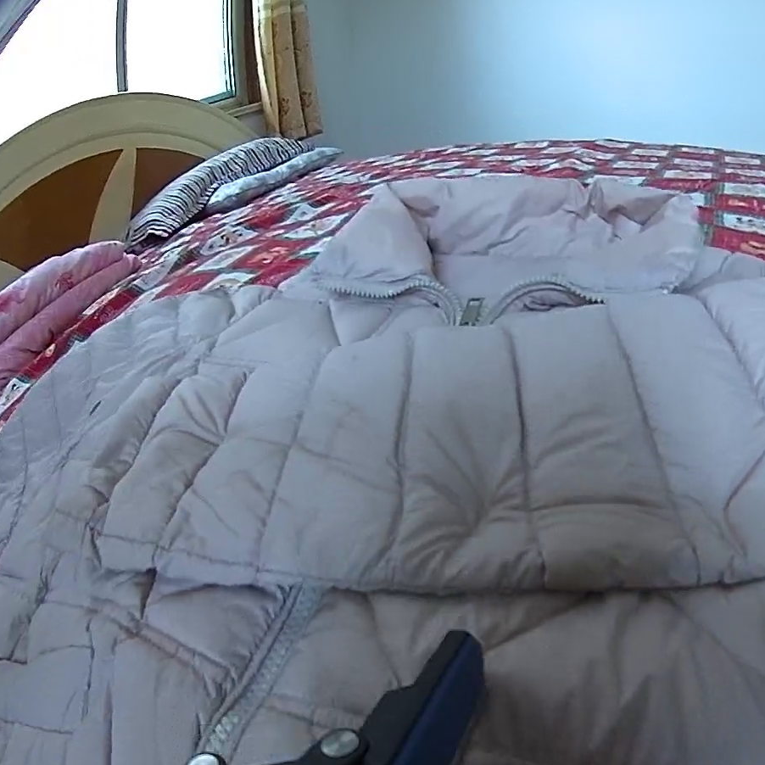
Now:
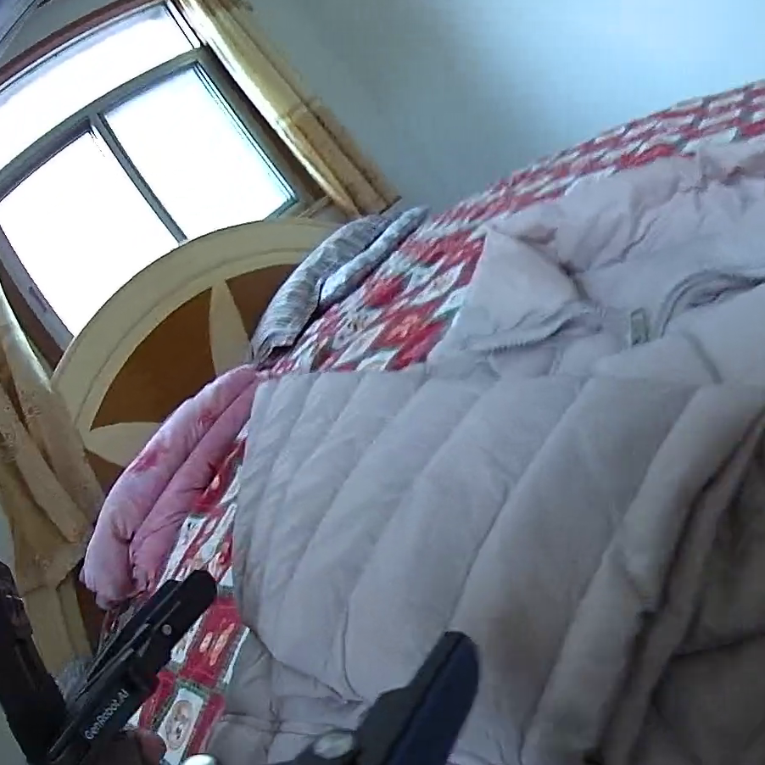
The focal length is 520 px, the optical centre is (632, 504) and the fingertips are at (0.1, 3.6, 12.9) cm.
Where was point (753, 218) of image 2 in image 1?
[613, 251]
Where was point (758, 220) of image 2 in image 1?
[617, 254]
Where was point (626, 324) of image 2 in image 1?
[461, 307]
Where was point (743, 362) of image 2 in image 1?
[543, 366]
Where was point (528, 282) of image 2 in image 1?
[393, 244]
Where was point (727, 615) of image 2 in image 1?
[453, 572]
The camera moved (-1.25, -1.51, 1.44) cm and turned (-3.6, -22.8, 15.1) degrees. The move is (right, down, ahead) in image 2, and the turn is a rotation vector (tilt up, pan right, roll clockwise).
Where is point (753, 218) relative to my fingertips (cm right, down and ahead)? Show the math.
In image 1: (613, 251)
Lens distortion: too large to triangulate
Depth ≈ 25.5 cm
Right of the camera ≈ 6.8 cm
Down from the camera ≈ -16.1 cm
Offset = (right, down, depth) - fingertips = (6.8, -16.1, 25.5) - (0.1, 3.6, 12.9) = (6.7, -19.7, 12.6) cm
Is that point where the fingertips would close? no
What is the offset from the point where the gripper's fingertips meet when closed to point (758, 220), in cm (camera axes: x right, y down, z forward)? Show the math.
In image 1: (617, 254)
Lens distortion: too large to triangulate
Depth ≈ 25.1 cm
Right of the camera ≈ 7.0 cm
Down from the camera ≈ -15.8 cm
Offset = (right, down, depth) - fingertips = (7.0, -15.8, 25.1) - (0.1, 3.6, 12.9) = (6.9, -19.4, 12.2) cm
Is that point where the fingertips would close? no
